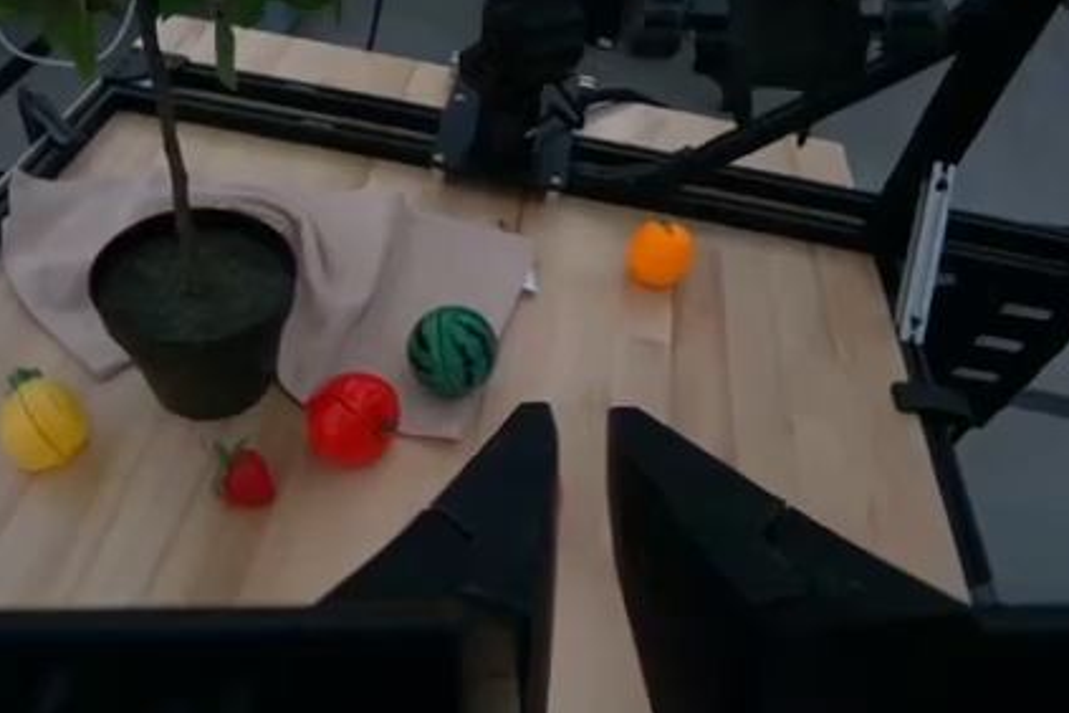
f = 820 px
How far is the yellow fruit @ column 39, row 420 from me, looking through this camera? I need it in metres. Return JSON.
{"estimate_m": 0.480}
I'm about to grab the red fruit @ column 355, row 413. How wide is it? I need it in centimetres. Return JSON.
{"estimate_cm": 5.6}
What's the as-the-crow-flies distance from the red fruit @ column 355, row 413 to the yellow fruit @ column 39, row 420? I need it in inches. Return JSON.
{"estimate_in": 7.2}
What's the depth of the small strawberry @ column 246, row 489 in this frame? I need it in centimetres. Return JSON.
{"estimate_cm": 49.2}
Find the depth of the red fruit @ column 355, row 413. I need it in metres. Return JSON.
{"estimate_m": 0.505}
